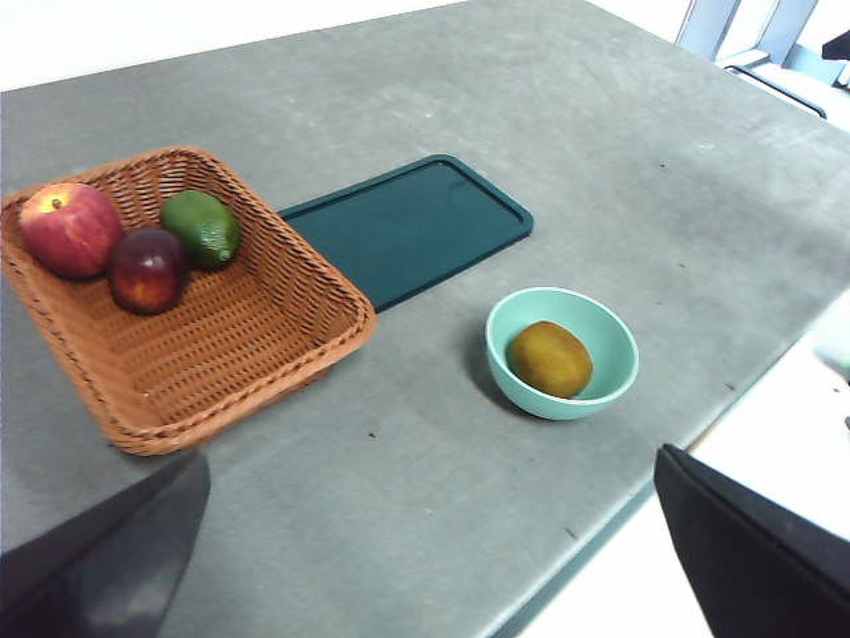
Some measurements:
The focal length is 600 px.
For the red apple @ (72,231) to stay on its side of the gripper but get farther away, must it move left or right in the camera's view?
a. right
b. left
b
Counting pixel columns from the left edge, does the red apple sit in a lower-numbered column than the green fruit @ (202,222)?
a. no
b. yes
b
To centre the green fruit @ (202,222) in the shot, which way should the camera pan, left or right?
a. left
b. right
a
